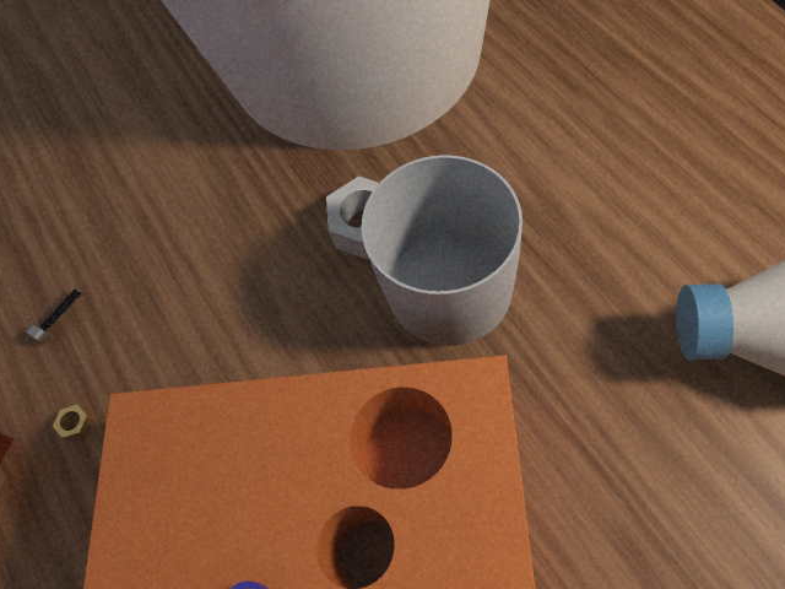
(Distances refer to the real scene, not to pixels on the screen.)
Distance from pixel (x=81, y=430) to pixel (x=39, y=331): 5.3cm
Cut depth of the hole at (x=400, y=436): 3.1cm
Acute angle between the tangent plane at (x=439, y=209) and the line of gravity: 3°
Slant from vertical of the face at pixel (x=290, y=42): 8°
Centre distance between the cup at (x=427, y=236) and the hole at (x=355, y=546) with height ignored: 12.0cm
